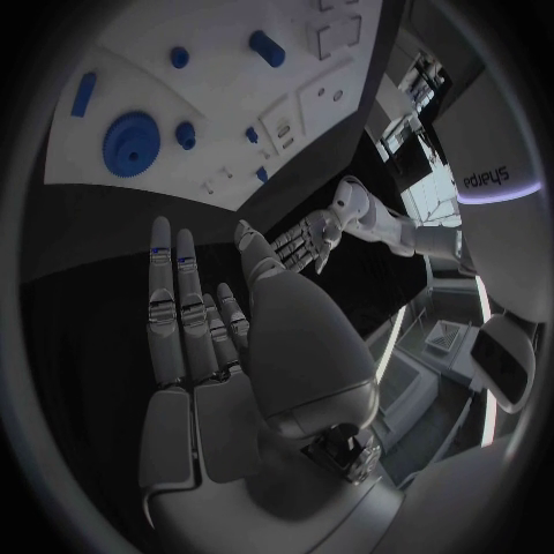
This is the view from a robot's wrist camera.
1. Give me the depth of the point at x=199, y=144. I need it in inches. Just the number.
6.0
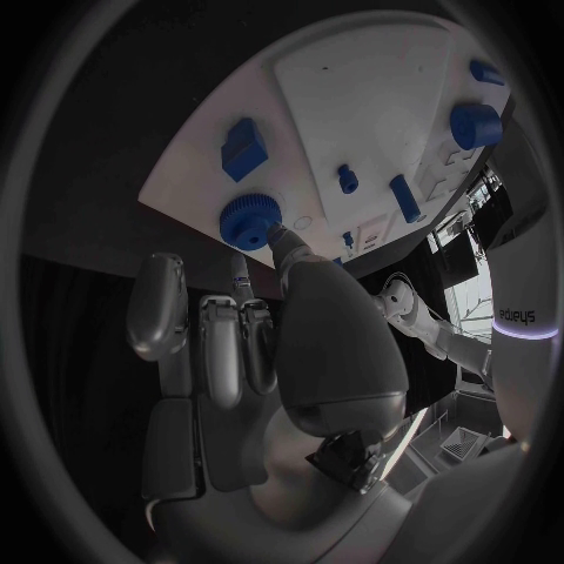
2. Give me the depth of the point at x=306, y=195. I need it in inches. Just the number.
5.6
